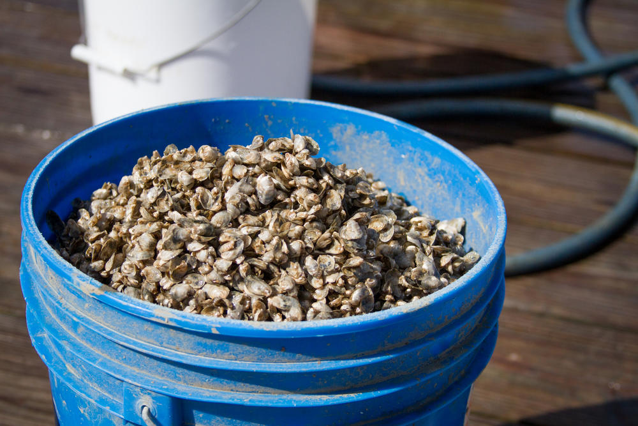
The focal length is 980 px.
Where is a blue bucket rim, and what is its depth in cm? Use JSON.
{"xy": [254, 326], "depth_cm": 55.8}
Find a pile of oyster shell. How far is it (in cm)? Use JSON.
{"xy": [259, 236], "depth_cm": 65.2}
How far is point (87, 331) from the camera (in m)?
0.60
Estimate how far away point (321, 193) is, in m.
0.68
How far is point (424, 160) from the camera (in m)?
0.79
